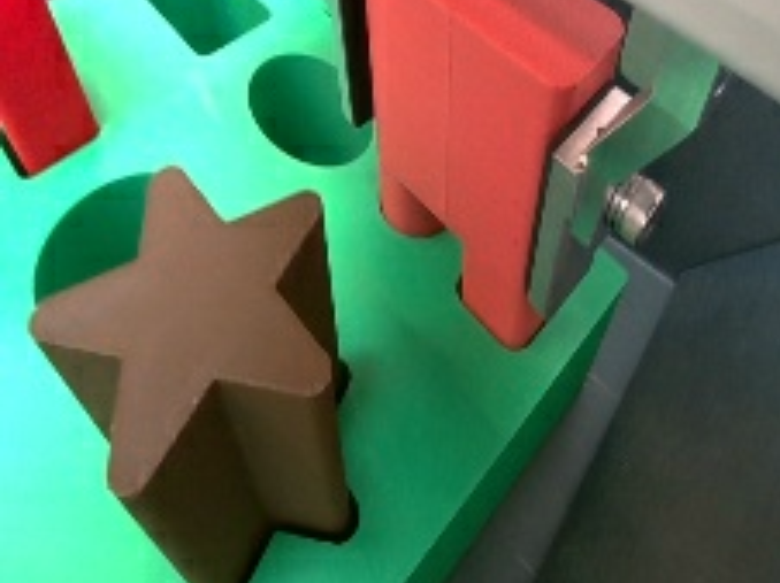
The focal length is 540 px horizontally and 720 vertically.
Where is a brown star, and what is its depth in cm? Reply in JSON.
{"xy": [208, 367], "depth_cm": 9.5}
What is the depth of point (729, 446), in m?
0.155
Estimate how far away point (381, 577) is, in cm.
12.2
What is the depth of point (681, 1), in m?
0.071
